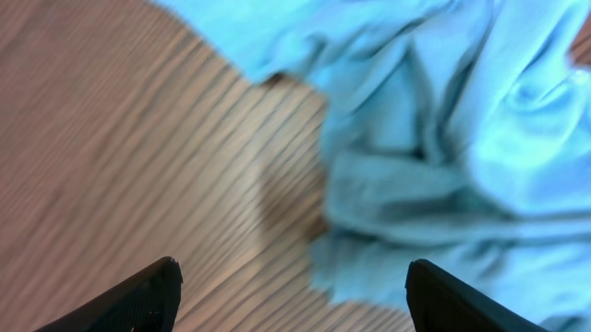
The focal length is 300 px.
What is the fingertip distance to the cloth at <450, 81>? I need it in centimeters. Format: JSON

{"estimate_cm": 12.9}

